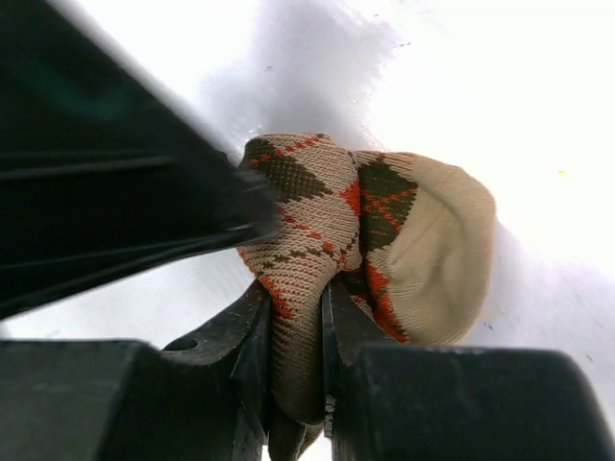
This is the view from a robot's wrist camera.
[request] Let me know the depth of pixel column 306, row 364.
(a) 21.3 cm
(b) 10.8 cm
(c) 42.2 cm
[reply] (b)
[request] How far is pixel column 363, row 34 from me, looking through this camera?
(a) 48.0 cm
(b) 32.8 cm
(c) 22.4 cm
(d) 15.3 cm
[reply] (d)
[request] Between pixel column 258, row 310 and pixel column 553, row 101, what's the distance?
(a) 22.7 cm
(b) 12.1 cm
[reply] (b)
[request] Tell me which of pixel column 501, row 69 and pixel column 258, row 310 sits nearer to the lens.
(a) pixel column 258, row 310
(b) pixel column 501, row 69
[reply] (a)
